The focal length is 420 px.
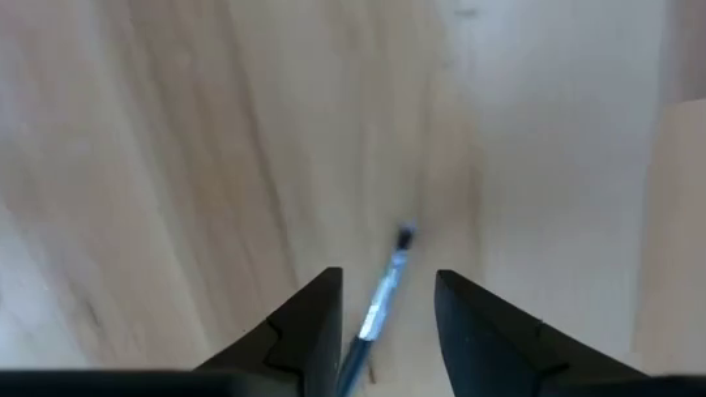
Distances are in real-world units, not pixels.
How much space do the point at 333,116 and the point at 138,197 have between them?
57 mm

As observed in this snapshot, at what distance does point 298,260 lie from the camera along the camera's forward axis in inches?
4.69

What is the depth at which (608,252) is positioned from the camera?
0.380ft

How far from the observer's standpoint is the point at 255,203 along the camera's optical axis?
11.3 centimetres

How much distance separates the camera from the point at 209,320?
0.418 ft

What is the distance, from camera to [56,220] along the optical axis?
0.117 meters

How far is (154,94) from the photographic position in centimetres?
10.4

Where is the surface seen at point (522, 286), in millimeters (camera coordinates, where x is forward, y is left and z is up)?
(120, -48, -25)

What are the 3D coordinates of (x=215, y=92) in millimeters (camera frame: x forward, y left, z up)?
(103, 33, 26)

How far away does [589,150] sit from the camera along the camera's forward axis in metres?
0.106

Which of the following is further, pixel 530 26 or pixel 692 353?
pixel 692 353

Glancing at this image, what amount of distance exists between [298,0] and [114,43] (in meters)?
0.045

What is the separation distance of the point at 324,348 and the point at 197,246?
6.0 centimetres

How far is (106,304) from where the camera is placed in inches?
4.98

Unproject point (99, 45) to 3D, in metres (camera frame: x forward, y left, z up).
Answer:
(0.100, 0.060, 0.036)

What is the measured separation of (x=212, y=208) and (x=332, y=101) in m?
0.043

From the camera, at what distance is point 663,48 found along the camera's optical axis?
0.098 meters

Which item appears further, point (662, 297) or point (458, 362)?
point (662, 297)

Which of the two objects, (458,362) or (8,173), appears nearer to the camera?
(458,362)

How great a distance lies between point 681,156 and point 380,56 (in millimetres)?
79

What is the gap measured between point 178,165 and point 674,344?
148 mm
